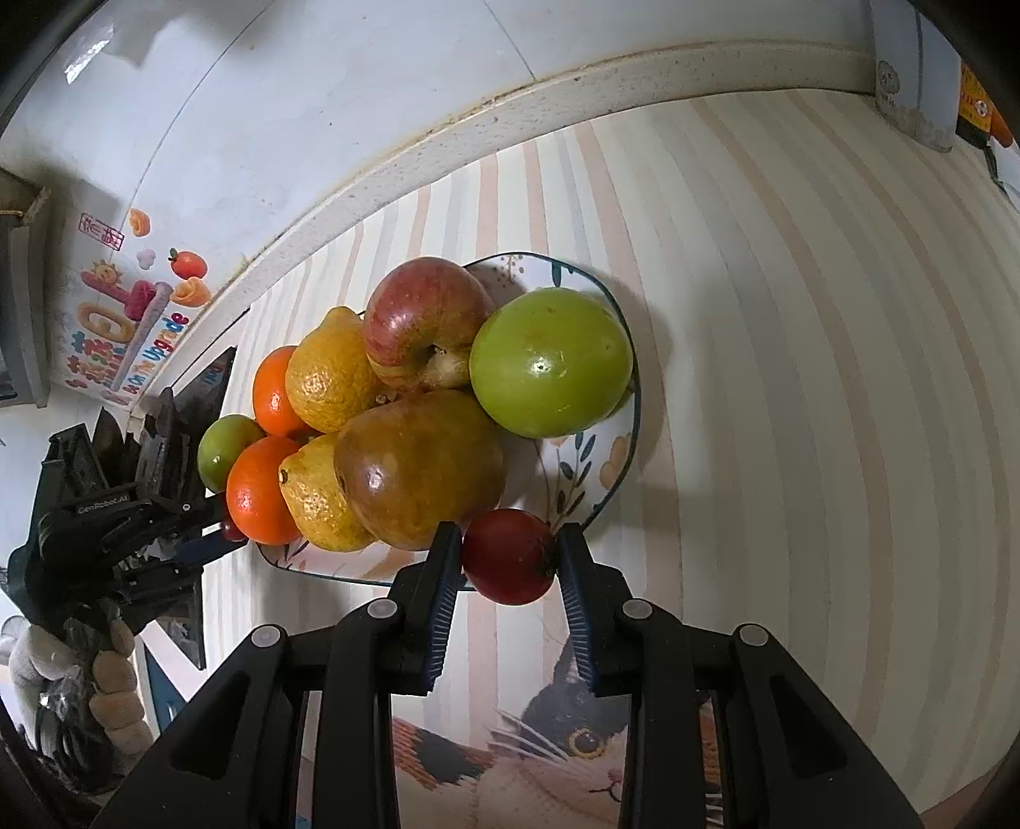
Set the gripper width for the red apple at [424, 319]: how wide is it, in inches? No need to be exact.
Around 2 in
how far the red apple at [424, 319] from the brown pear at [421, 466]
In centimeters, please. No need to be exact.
Around 6 cm
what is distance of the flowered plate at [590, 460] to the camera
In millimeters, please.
Around 151 mm
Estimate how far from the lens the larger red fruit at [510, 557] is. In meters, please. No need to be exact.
Around 0.11 m
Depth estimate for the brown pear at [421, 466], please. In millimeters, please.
Around 127 mm
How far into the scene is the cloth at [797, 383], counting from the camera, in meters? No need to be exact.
Around 0.13 m
